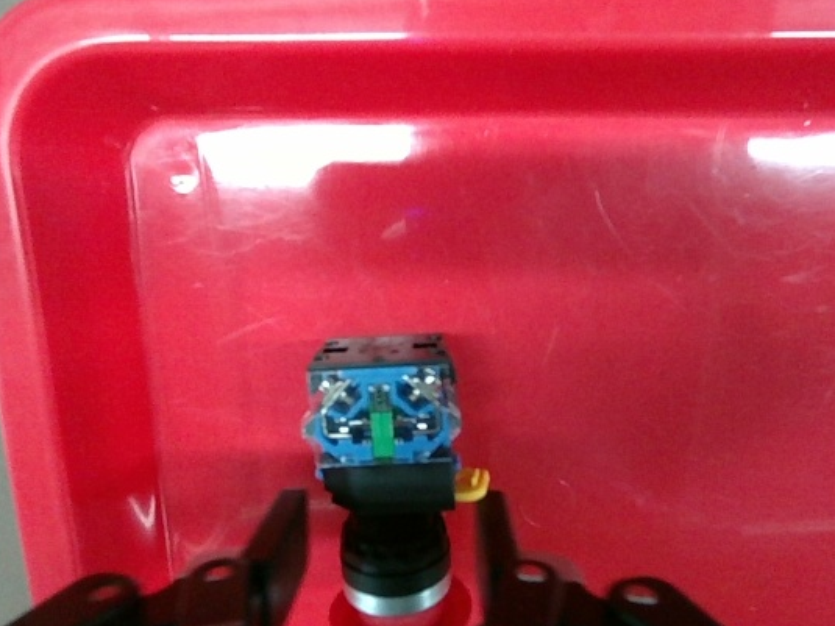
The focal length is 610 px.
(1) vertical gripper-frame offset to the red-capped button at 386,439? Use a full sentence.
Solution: For the arm to point straight at the red-capped button at 386,439, its up/down shift in the gripper's own frame is 3.5 cm up.
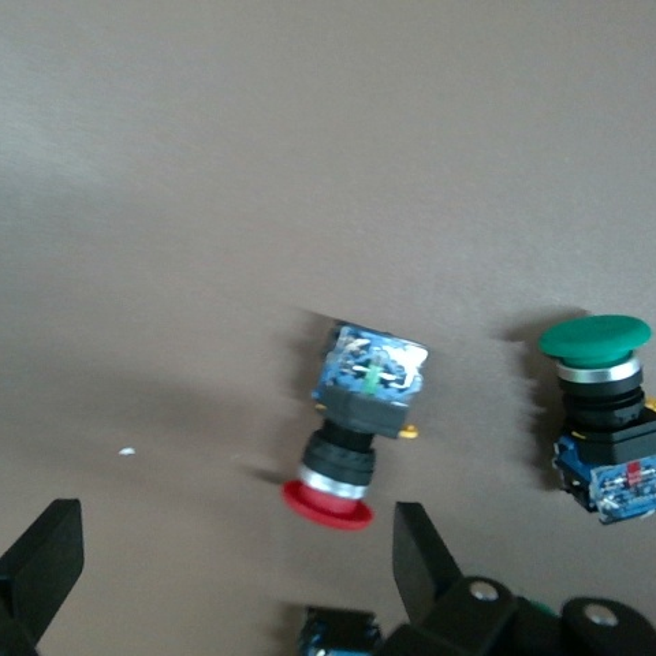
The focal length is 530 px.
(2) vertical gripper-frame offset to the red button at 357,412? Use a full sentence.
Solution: For the arm to point straight at the red button at 357,412, its up/down shift in the gripper's own frame is 2.9 cm up.
